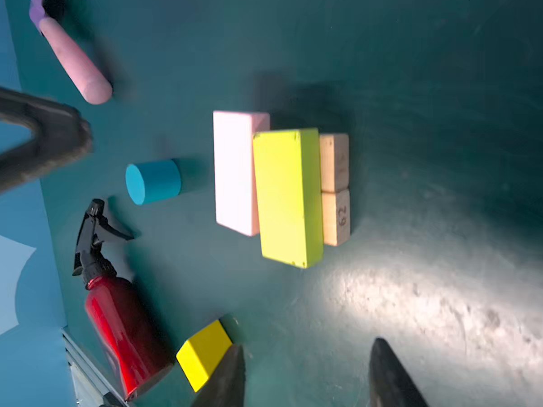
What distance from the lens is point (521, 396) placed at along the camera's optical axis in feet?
0.388

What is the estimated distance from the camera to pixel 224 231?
231 mm

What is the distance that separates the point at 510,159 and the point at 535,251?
0.109ft

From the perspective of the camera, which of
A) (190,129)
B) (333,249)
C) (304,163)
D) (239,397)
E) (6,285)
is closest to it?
(239,397)

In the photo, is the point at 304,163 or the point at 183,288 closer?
the point at 304,163

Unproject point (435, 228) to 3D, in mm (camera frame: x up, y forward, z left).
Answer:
(-10, 127, -72)

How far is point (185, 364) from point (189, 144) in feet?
0.520

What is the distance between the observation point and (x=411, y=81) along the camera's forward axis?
0.120m

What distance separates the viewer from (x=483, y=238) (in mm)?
115

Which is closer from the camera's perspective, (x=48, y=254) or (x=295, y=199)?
(x=295, y=199)

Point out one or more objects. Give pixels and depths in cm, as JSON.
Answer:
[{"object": "purple spatula", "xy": [69, 43], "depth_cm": 30.4}]

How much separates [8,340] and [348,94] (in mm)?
738

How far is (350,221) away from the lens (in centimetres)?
15.6

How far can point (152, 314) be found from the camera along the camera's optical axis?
34.9cm

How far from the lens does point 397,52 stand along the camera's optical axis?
0.399 feet

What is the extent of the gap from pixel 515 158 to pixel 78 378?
0.776 m

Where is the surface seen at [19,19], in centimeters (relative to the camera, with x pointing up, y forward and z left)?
(25.4, 47.1, 36.8)

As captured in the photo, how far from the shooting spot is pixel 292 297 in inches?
7.72
